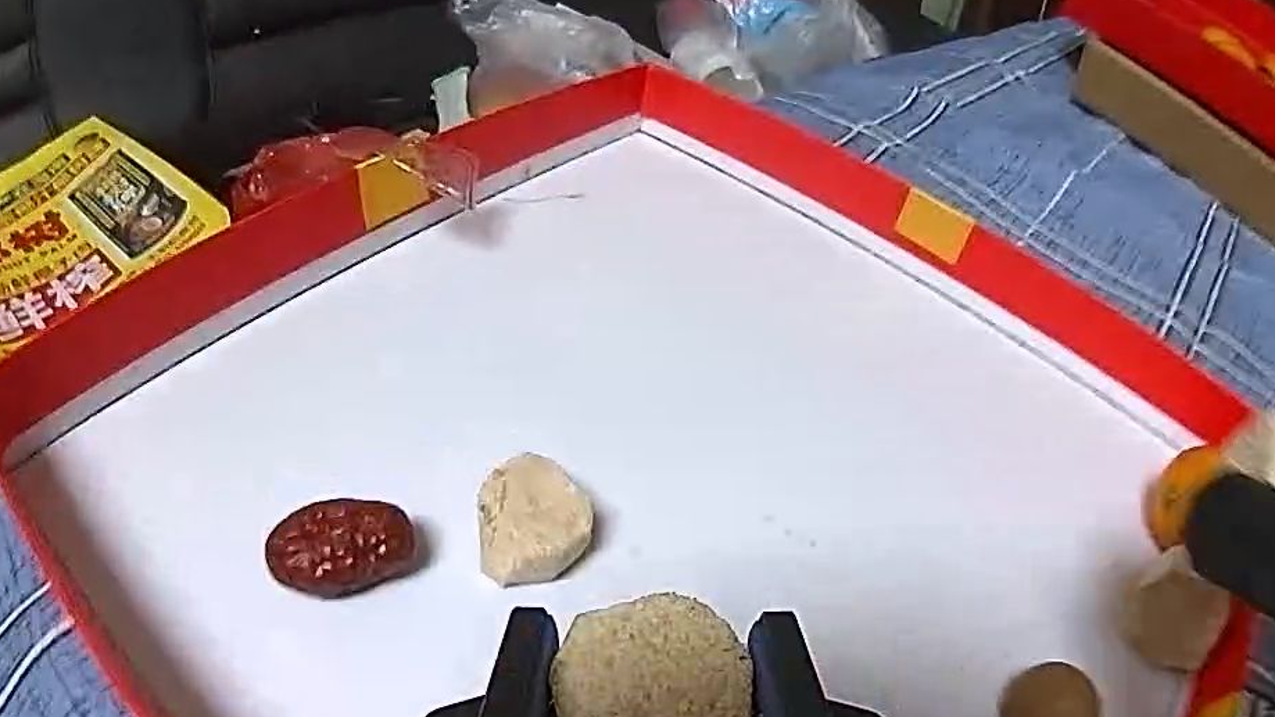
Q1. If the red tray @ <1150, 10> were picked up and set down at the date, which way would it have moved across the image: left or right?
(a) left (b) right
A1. a

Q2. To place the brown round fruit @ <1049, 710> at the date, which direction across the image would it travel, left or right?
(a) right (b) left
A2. b

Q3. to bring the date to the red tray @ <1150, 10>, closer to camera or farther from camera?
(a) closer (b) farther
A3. b

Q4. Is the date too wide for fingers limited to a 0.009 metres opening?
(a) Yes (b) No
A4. a

